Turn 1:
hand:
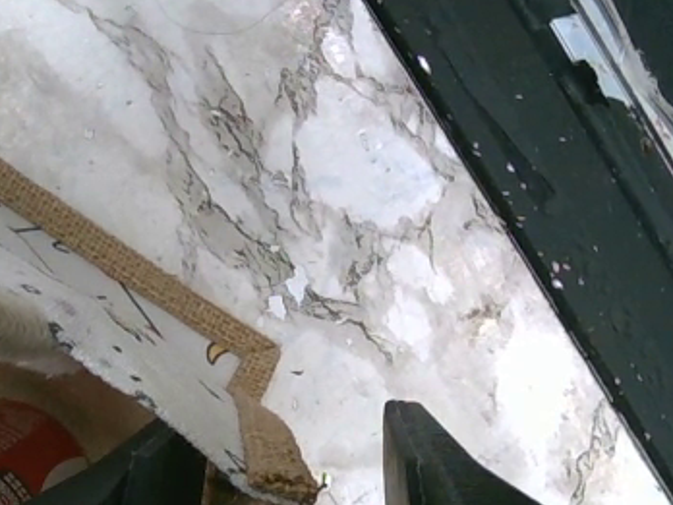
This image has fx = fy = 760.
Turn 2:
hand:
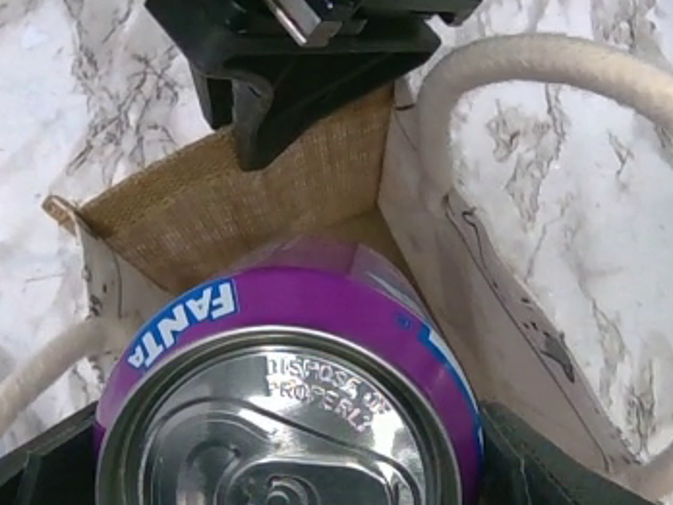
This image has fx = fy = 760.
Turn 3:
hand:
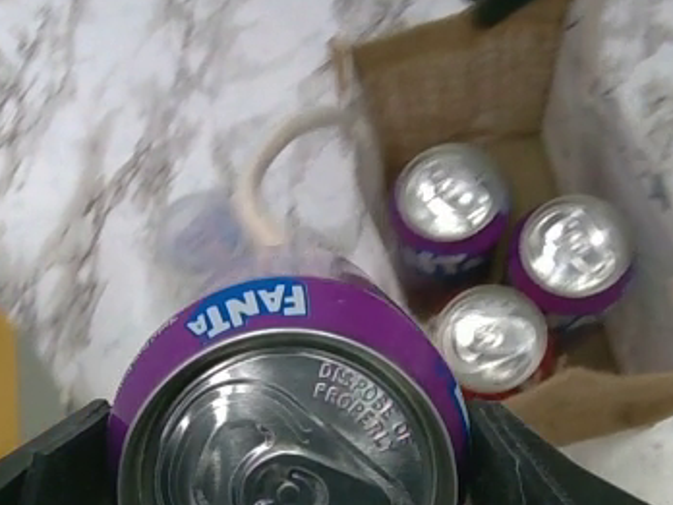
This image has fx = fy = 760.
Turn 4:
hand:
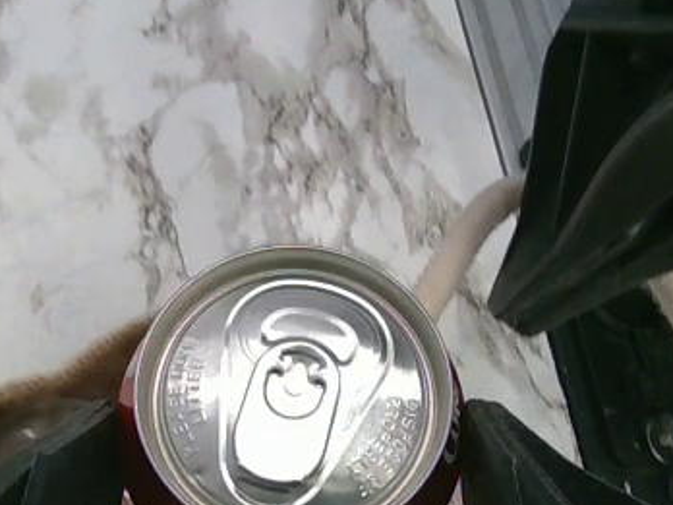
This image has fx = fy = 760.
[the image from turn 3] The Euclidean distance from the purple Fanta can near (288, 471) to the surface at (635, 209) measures 31.8 cm.
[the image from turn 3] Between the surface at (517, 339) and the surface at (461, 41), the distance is 16.4 cm.
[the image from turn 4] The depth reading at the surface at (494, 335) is 39.8 cm.
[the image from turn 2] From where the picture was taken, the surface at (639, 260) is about 40.5 cm away.
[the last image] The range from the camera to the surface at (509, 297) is 20.8 cm.
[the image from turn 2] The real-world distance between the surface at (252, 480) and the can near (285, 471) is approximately 0.5 cm.
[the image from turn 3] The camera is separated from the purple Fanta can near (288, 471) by 11.7 cm.
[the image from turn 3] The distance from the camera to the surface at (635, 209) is 38.7 cm.
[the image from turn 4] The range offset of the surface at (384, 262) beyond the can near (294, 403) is 27.4 cm.
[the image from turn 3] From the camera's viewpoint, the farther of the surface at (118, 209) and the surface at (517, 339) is the surface at (118, 209).
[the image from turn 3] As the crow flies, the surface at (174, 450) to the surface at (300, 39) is 50.7 cm.
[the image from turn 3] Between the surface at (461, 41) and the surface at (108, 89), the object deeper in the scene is the surface at (108, 89).
